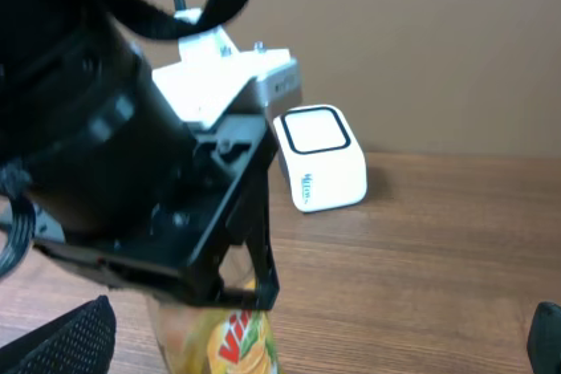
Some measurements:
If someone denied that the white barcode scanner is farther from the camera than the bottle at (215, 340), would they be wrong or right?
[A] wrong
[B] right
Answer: A
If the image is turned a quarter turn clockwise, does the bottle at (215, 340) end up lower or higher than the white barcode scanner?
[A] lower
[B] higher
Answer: B
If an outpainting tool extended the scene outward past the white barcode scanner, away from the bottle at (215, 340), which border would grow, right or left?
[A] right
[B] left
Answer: A
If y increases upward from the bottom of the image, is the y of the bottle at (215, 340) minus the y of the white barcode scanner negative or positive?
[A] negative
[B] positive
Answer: A
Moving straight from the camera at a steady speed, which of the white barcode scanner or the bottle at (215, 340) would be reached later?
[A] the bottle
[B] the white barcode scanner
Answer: B
